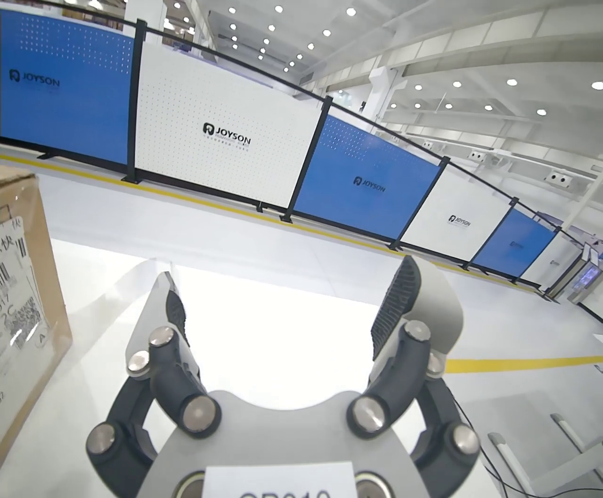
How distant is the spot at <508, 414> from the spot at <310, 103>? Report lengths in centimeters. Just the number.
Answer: 246.0
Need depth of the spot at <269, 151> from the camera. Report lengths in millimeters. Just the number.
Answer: 2080
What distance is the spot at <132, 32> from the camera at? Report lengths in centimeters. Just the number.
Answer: 148.6
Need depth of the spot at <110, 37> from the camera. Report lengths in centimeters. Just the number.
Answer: 145.7
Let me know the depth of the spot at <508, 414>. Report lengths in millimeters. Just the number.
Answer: 1068
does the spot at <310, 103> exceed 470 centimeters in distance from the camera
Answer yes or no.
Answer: No.
